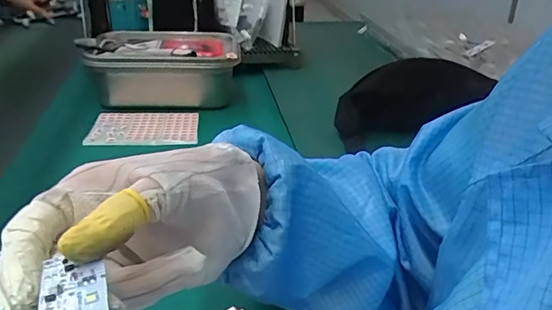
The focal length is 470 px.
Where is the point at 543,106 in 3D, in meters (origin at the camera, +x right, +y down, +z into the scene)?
(0.145, -0.026, 0.257)

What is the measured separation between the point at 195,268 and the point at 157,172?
0.154 feet

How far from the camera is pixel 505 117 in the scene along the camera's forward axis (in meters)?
0.28

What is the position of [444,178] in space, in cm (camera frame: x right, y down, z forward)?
(12.1, 1.7, 34.1)

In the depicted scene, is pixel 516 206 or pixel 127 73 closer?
pixel 516 206

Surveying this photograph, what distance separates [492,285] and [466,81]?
1.769ft

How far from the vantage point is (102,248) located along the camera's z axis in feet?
0.62

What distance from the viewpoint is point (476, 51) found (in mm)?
946

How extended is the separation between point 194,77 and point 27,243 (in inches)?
23.08

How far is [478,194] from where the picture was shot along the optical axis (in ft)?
0.98

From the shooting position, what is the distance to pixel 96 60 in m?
0.73

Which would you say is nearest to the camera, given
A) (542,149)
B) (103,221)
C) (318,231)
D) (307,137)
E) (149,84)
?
(103,221)

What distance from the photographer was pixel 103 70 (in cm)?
72.8

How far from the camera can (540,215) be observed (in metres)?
0.20

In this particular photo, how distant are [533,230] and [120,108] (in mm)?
674

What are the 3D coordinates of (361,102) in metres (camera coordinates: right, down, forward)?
(0.117, -0.072, 0.651)

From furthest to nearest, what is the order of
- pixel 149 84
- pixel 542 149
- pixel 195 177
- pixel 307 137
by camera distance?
pixel 307 137 > pixel 149 84 > pixel 542 149 > pixel 195 177

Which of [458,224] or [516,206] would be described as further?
[458,224]

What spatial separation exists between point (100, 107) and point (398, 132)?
1.526 ft

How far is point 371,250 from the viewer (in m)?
0.31

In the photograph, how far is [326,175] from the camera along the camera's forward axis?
1.241 ft

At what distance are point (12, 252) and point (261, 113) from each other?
0.82m

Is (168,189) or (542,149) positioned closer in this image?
(168,189)
